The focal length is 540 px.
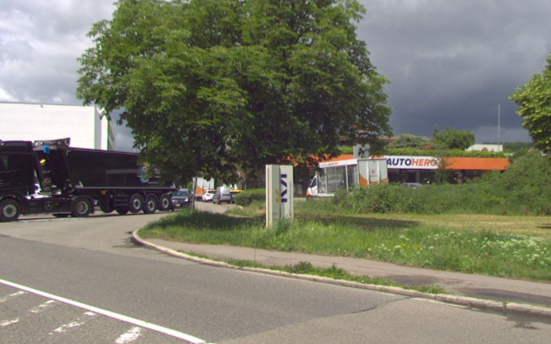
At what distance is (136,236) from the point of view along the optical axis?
714 inches

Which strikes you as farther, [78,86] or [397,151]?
[397,151]

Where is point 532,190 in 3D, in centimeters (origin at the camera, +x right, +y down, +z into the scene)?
(1571, 106, 3269)

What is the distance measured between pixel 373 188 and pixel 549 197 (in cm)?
1043

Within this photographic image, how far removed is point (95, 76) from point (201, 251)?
28.1 feet

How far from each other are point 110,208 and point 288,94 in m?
18.3

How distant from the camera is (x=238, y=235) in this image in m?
15.1

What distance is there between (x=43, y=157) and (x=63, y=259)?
57.4 ft

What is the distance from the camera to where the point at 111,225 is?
23.6 m

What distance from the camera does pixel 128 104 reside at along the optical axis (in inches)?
680

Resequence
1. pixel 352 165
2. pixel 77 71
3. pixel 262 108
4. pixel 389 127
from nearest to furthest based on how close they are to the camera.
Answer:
1. pixel 77 71
2. pixel 262 108
3. pixel 389 127
4. pixel 352 165

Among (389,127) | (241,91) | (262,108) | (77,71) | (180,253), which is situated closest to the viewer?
(180,253)

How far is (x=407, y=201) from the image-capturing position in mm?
31636

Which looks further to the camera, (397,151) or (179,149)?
(397,151)

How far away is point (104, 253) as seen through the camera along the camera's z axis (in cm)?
1331

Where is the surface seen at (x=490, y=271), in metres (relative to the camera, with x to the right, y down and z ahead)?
(3.83, 1.72, 9.53)

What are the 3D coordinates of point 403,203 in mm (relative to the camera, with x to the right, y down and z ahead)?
(7509, 1797, 31448)

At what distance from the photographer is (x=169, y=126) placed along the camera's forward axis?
50.9 ft

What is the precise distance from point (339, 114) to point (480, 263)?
12060 mm

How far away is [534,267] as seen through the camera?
1021 cm

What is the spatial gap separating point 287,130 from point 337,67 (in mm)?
2979

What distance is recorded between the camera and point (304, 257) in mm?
11914

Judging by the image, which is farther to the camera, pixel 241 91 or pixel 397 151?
pixel 397 151
